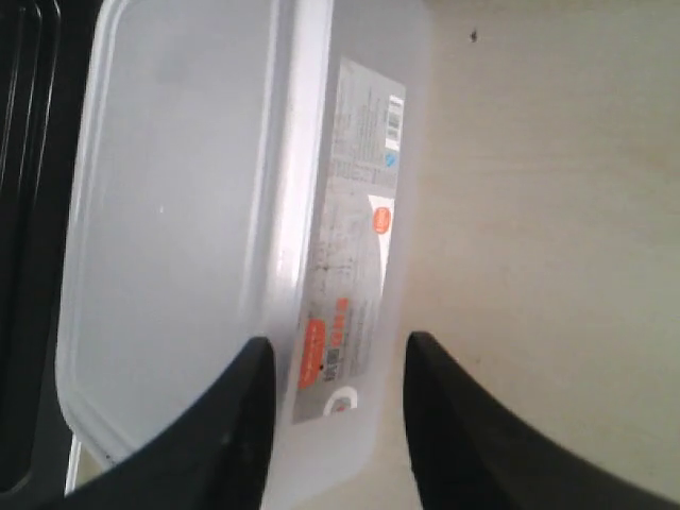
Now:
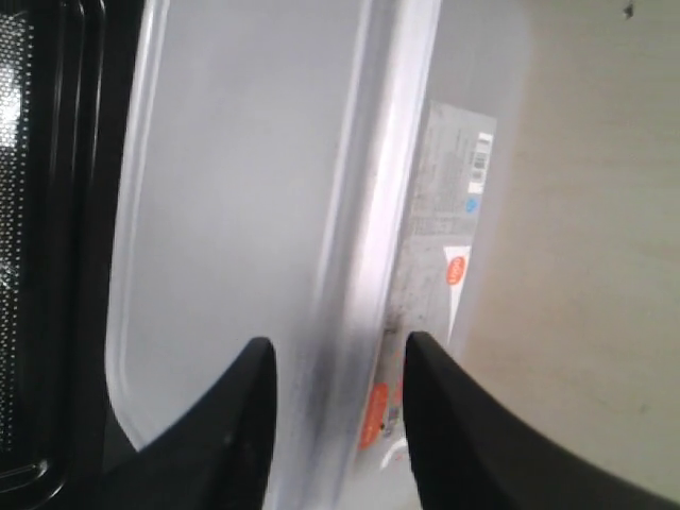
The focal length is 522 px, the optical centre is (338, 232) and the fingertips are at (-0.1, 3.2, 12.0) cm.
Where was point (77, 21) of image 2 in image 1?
[34, 24]
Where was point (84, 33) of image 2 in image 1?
[40, 38]
